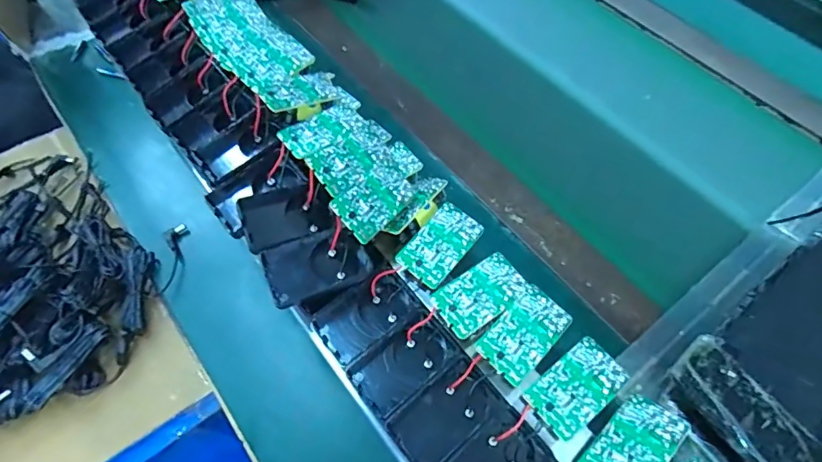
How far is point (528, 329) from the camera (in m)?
0.306
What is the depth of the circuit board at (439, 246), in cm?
34.4
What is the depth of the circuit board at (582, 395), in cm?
29.6
